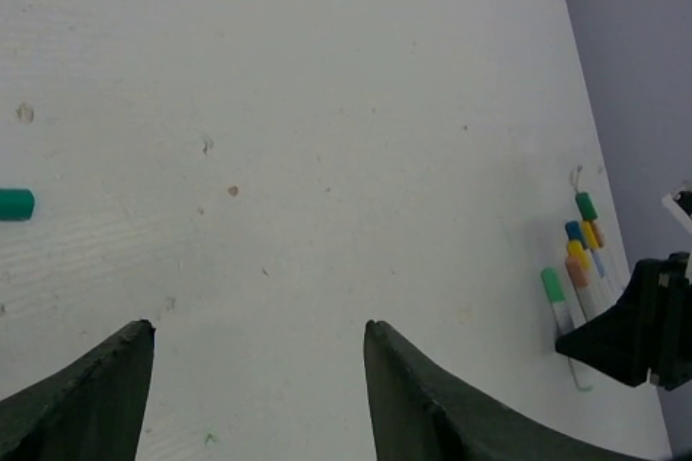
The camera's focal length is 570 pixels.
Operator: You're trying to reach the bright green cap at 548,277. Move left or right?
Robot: right
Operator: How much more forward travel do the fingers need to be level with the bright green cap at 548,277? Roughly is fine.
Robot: roughly 23 centimetres
